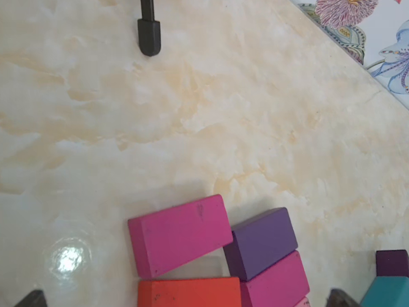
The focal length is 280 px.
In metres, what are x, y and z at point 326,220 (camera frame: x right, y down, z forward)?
(0.115, 0.059, 0.279)

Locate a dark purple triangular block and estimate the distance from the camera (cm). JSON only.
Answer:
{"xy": [397, 266], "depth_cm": 30.1}

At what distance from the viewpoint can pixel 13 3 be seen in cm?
14.4

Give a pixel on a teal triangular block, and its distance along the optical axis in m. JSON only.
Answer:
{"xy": [388, 306], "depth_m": 0.260}

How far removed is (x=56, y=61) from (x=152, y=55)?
2.40 inches

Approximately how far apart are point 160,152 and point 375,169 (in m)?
0.325

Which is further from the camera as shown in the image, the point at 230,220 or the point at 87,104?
the point at 230,220

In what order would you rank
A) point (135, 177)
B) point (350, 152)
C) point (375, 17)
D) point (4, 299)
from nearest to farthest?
point (4, 299) < point (135, 177) < point (350, 152) < point (375, 17)

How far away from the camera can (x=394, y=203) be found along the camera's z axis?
39.4 centimetres

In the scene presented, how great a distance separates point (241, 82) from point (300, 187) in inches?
4.13

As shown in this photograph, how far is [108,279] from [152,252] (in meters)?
0.025

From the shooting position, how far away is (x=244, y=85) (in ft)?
0.836

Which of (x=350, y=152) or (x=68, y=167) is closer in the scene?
(x=68, y=167)

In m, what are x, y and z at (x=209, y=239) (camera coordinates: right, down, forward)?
(0.003, 0.046, 0.168)

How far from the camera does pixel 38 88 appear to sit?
0.141 meters

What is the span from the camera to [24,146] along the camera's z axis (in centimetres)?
13.0

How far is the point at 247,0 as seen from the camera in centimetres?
29.7

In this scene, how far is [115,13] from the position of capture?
18.4 cm

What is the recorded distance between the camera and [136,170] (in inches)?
6.49
